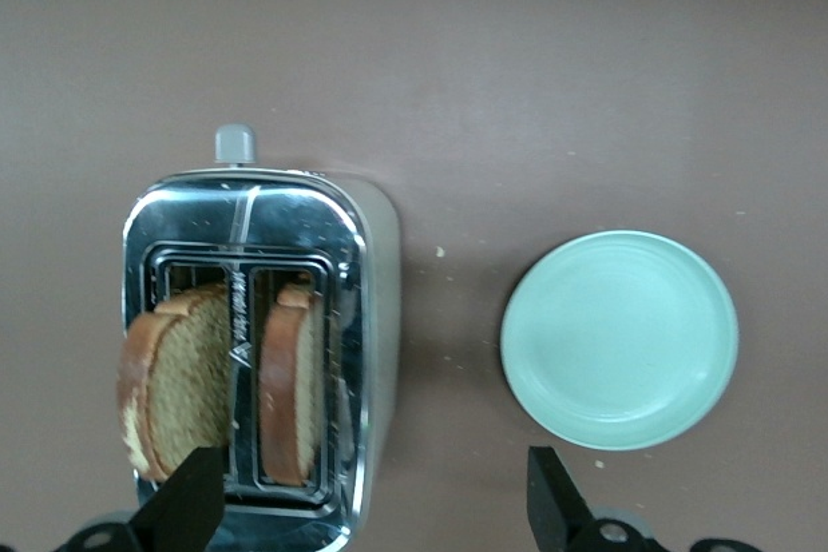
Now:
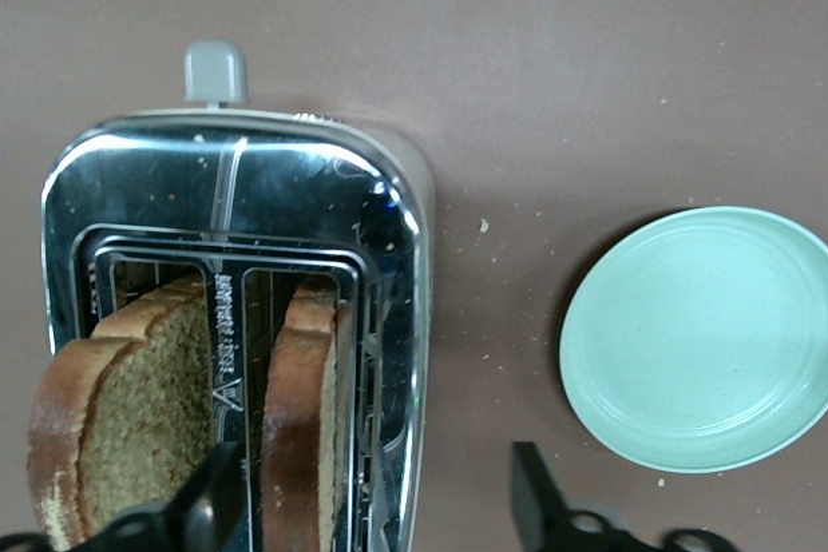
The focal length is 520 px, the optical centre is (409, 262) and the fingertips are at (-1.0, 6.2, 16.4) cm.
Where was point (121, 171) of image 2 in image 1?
[176, 207]
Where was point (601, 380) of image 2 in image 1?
[539, 374]
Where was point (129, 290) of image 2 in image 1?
[176, 287]
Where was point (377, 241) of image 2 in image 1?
[338, 249]
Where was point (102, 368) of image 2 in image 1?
[162, 327]
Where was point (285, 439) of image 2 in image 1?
[274, 371]
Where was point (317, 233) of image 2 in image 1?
[298, 243]
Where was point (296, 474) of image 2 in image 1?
[281, 397]
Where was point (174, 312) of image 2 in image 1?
[206, 300]
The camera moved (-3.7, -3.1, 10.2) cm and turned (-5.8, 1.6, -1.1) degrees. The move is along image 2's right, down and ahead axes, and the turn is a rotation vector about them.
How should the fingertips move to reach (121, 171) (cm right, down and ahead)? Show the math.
Match in image 1: (176, 207)
Lens distortion: small
With the camera's turn undone = (176, 207) rotated by (5.8, -1.6, 1.1) degrees = (156, 147)
Parallax in x = 156 - 121 = 35 px
Pixels from centre = 156 - 409 = -253 px
Depth = (focal length * move right - pixels from centre * move ahead) / parallax = (520 * (-3.7) - (-253) * 10.2) / 35 = (-1924 - (-2580.6)) / 35 = 656.6 / 35 = 18.8 cm
Right of the camera = (x - centre x) * depth / focal length = (121 - 409) * 18.8 / 520 = -10.4 cm
Down from the camera = (y - centre y) * depth / focal length = (171 - 262) * 18.8 / 520 = -3.3 cm
From the fingertips = (right, down, depth) - fingertips = (-10.4, -3.3, 18.8) - (-1.0, 6.2, 16.4) = (-9.4, -9.5, 2.4) cm
Between the fingers? no
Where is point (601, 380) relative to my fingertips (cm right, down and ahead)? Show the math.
Match in image 1: (539, 374)
Lens distortion: small
With the camera's turn undone = (539, 374) rotated by (5.8, -1.6, 1.1) degrees = (520, 322)
Parallax in x = 520 - 601 = -81 px
Pixels from centre = 520 - 409 = 111 px
Depth = (focal length * move right - pixels from centre * move ahead) / parallax = (520 * (-3.7) - 111 * 10.2) / (-81) = (-1924 - 1132.2) / (-81) = -3056.2 / (-81) = 37.7 cm
Right of the camera = (x - centre x) * depth / focal length = (601 - 409) * 37.7 / 520 = 13.9 cm
Down from the camera = (y - centre y) * depth / focal length = (380 - 262) * 37.7 / 520 = 8.6 cm
From the fingertips = (right, down, depth) - fingertips = (13.9, 8.6, 37.7) - (-1.0, 6.2, 16.4) = (14.9, 2.4, 21.3) cm
Between the fingers? no
